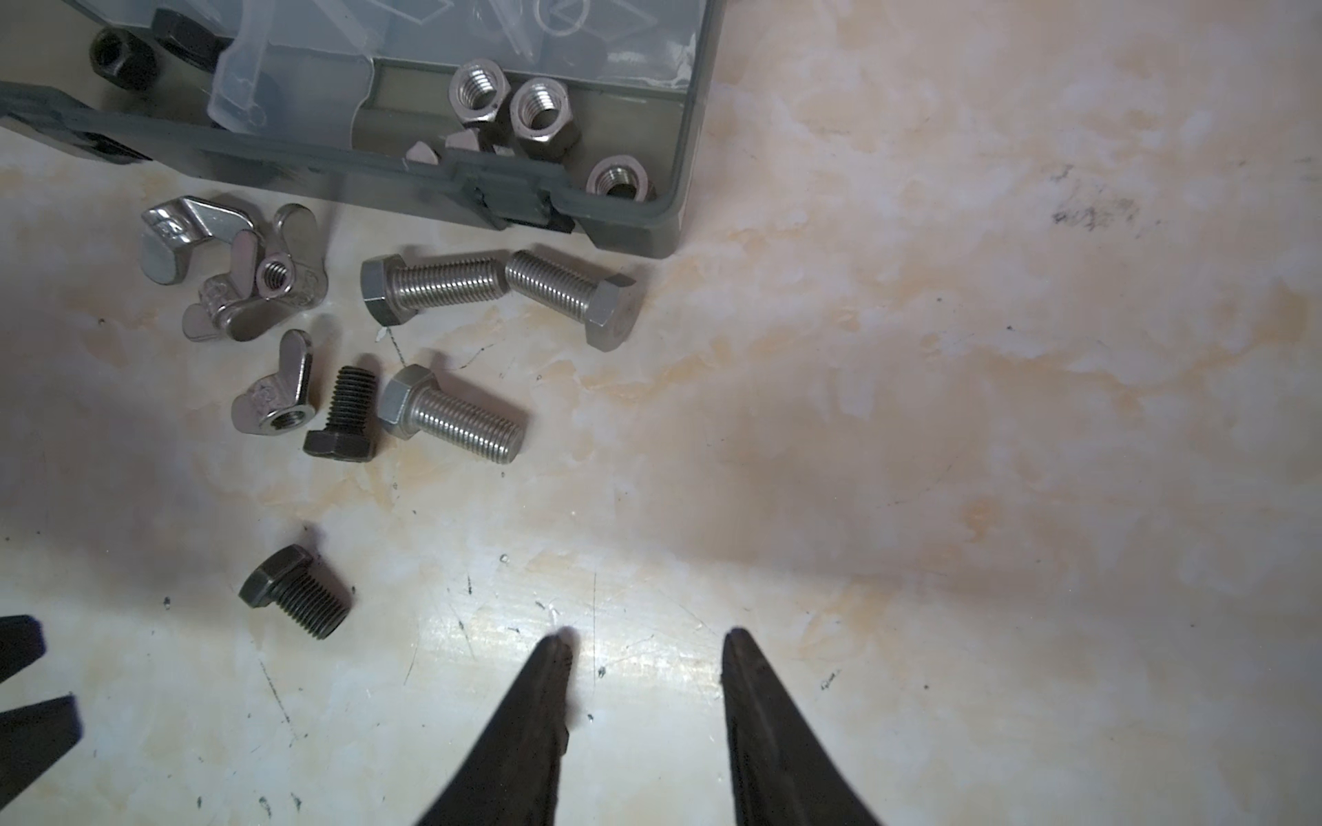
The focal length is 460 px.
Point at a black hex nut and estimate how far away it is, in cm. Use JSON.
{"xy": [121, 56], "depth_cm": 21.7}
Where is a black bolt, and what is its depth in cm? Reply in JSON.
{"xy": [341, 442], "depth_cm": 18.1}
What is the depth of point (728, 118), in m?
0.185
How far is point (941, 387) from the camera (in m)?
0.169
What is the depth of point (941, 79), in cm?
17.7
